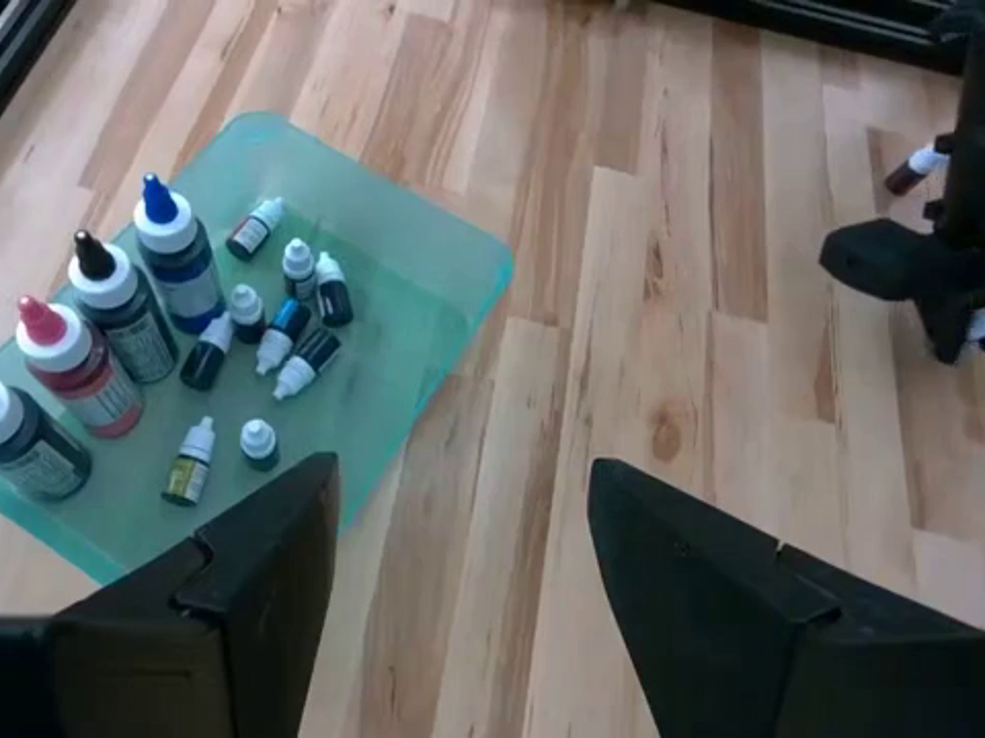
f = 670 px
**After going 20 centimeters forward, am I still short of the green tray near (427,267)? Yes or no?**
yes

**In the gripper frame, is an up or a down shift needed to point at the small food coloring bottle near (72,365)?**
down

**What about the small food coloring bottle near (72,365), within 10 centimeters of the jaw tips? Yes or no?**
no

